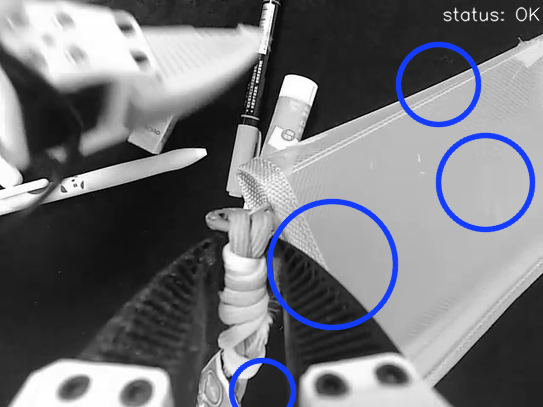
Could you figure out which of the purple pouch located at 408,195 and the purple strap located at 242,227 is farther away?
The purple pouch is farther.
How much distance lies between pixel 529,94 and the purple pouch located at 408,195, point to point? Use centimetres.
12.7 centimetres or so.
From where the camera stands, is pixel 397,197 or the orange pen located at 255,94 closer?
Pixel 397,197.
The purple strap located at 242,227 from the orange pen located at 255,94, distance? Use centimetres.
Close to 14.6 centimetres.
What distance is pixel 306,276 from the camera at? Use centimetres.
It's roughly 8.8 centimetres from the lens.
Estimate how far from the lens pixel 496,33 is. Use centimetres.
Looks like 23.3 centimetres.
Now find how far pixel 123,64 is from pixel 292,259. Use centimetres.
approx 7.1 centimetres
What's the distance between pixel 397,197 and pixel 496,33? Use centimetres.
The distance is about 14.1 centimetres.
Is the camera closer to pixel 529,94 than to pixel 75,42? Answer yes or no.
no
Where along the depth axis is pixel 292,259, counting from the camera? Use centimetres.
That's 9.3 centimetres.
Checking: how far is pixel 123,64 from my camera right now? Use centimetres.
Around 10.7 centimetres.
